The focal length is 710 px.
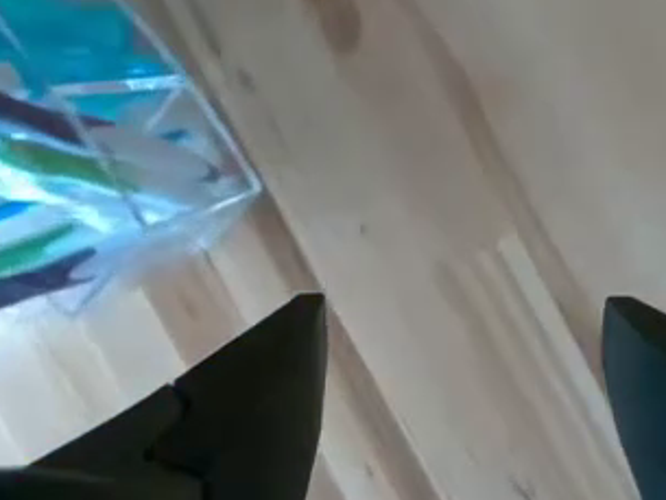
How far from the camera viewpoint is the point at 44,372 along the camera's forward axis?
0.39 m

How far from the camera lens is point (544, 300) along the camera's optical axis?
0.875 ft

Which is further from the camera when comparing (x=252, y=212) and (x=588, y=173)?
(x=252, y=212)

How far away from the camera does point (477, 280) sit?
0.28 meters

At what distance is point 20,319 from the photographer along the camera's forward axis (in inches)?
15.25

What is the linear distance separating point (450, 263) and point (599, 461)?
0.323 feet

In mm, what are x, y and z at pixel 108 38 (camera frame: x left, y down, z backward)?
(89, -85, -288)

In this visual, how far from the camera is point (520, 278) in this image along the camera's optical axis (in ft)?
0.88

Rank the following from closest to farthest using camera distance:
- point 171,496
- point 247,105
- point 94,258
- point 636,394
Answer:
1. point 171,496
2. point 636,394
3. point 94,258
4. point 247,105

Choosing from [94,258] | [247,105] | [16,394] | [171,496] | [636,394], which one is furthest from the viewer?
[16,394]

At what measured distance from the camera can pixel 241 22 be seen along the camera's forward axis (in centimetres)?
28.9

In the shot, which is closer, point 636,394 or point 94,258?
point 636,394

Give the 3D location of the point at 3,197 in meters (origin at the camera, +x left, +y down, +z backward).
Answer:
(0.102, -0.017, -0.230)

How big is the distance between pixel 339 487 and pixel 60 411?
16.2 cm

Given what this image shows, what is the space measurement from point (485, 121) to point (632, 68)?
0.06 m

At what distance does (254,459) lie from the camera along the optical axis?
7.3cm

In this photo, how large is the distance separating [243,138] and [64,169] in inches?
3.28

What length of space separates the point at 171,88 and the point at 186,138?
0.02 metres

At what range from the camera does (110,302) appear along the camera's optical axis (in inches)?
14.11

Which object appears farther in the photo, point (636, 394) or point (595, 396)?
point (595, 396)

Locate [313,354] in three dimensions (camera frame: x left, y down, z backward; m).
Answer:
(0.002, 0.014, -0.094)

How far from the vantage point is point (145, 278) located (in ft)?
1.13

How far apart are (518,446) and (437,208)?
10.4cm
